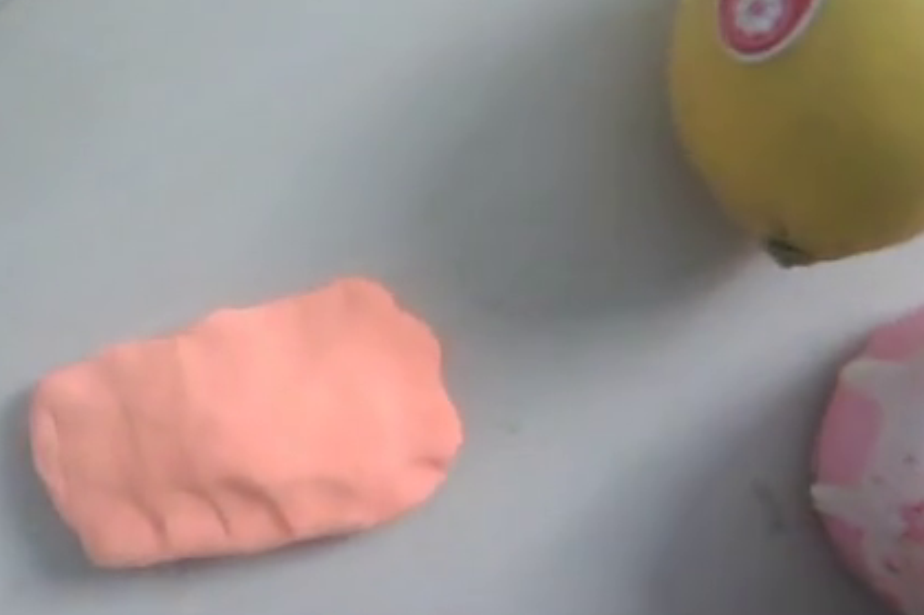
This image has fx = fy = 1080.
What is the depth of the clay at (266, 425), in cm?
19.2
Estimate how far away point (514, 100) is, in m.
0.199
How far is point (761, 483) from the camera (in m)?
0.212
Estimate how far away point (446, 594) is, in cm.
20.8
